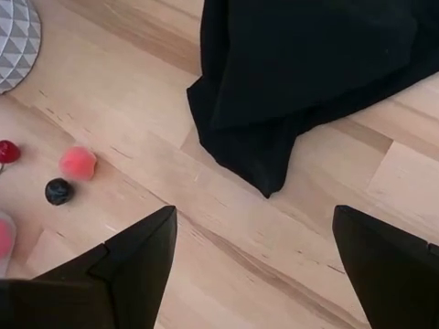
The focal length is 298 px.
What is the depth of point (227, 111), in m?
0.198
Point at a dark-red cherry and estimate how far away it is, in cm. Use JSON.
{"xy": [4, 150], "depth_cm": 29.6}
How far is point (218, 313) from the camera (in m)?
0.249
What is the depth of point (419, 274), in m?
0.066
